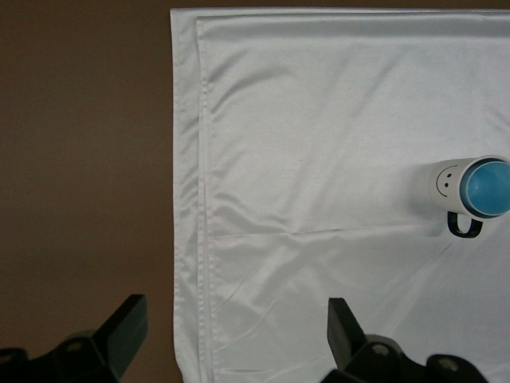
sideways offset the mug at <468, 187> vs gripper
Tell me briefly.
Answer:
30.8 centimeters right, more or less.
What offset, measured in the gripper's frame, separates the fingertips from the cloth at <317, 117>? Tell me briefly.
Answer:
Estimate: 10.9 centimeters right, 15.9 centimeters up and 36.3 centimeters forward.
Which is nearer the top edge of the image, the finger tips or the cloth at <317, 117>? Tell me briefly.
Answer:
The cloth at <317, 117> is nearer the top of the image than the finger tips.
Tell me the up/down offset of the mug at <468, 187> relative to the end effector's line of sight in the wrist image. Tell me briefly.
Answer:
Nudge it 4.9 centimeters up.
